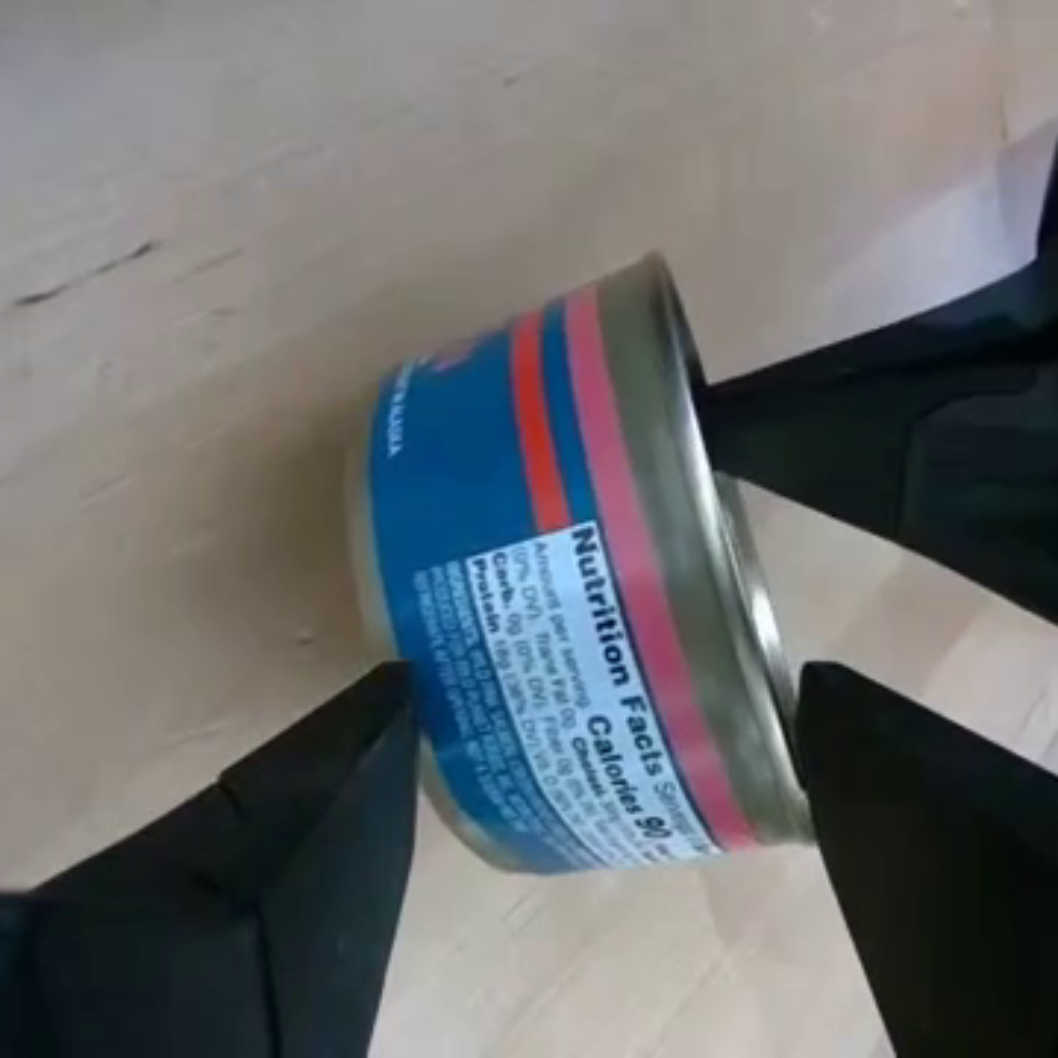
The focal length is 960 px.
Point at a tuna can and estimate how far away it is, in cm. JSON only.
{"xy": [565, 601], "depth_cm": 10.9}
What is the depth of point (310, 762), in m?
0.079
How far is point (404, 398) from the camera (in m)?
0.127
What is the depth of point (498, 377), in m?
0.120
